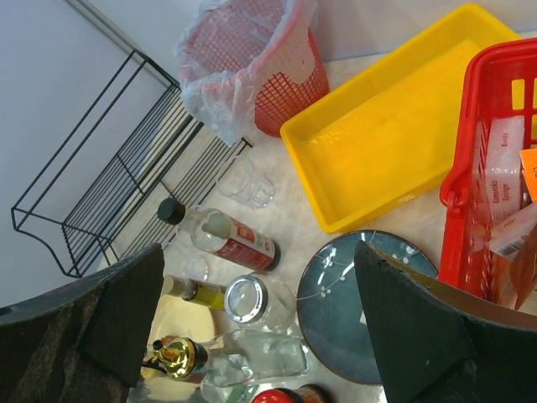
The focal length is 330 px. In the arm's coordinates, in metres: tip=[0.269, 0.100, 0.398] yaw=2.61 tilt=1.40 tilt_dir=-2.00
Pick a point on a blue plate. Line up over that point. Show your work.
Blue plate: pixel (329, 302)
Going straight down, the gripper lands at: (404, 336)
Error right in the picture ≈ -0.101 m
Error up in the picture ≈ 0.055 m
Picture right, in the arm's axes = (cos(yaw), sin(yaw)) = (cos(2.61), sin(2.61)) = (-0.862, 0.507)
Picture up, in the arm's axes = (-sin(yaw), cos(yaw)) = (-0.507, -0.862)
Move = error right × picture right + error up × picture up = -0.101 × (-0.862, 0.507) + 0.055 × (-0.507, -0.862) = (0.059, -0.099) m
Goal = tip + move = (0.269, 0.100) + (0.059, -0.099) = (0.328, 0.001) m
Distance to move = √(0.059² + (-0.099)²) = 0.115 m
Lined up before the move (within 0.02 m)? 0.115 ≥ 0.02, so no
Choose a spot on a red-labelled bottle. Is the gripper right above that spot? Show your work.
Red-labelled bottle: pixel (216, 234)
Going straight down, the gripper lands at: (404, 336)
Error right in the picture ≈ -0.202 m
Error up in the picture ≈ 0.131 m
Picture right, in the arm's axes = (cos(yaw), sin(yaw)) = (cos(2.61), sin(2.61)) = (-0.862, 0.507)
Picture up, in the arm's axes = (-sin(yaw), cos(yaw)) = (-0.507, -0.862)
Move = error right × picture right + error up × picture up = -0.202 × (-0.862, 0.507) + 0.131 × (-0.507, -0.862) = (0.108, -0.215) m
Goal = tip + move = (0.269, 0.100) + (0.108, -0.215) = (0.377, -0.115) m
Distance to move = √(0.108² + (-0.215)²) = 0.241 m
Lined up (within 0.02 m)? 0.241 ≥ 0.02, so no
